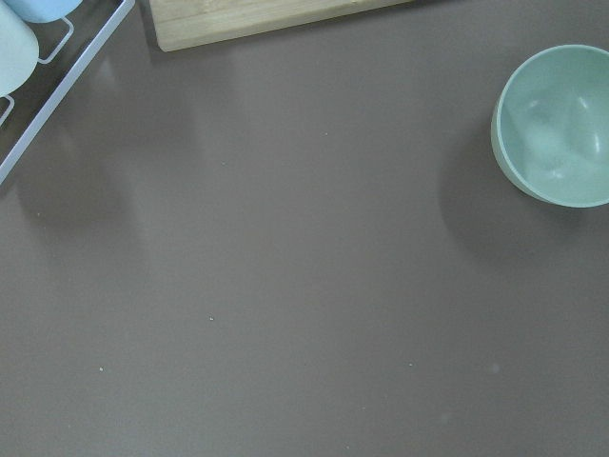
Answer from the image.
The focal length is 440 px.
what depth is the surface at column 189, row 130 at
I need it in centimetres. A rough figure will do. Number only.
42

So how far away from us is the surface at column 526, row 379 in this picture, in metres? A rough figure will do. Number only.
0.41

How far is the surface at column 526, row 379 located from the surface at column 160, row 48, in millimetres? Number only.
464

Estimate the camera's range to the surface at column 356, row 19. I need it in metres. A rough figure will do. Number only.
0.42

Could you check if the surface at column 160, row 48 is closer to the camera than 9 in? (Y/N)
N

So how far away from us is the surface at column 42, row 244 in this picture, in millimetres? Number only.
413

